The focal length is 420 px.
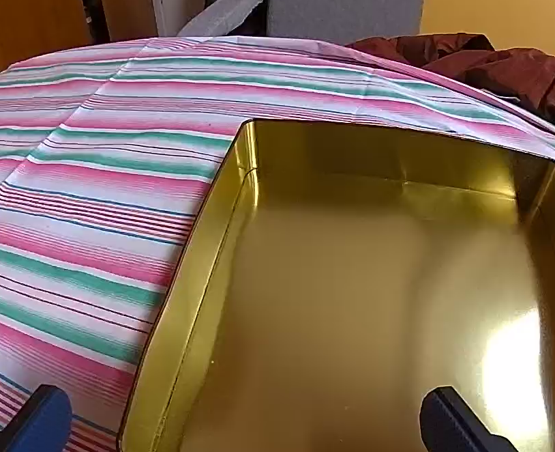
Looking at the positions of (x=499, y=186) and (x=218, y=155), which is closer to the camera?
(x=499, y=186)

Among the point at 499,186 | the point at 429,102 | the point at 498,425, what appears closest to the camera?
the point at 498,425

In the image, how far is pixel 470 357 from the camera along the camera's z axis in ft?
0.784

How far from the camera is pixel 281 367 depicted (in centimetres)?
23.9

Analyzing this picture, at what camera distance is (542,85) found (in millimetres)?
443

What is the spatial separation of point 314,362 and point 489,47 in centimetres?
60.3

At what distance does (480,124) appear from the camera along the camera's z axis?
0.428 m

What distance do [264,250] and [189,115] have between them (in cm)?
21.4

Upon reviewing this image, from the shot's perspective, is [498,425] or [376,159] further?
[376,159]

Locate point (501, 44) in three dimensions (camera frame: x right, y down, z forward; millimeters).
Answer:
(553, -454, 853)

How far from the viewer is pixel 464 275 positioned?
283 millimetres

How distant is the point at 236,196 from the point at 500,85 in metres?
0.397

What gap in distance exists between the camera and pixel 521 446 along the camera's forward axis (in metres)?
0.195

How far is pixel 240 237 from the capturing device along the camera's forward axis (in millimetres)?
310

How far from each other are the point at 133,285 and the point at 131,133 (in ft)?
0.673

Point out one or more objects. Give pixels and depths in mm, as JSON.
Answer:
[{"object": "empty gold tin box", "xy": [384, 306], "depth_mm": 267}]

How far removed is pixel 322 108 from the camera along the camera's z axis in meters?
0.442

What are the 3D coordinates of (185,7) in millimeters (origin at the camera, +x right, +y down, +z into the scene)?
(-307, -785, 1320)
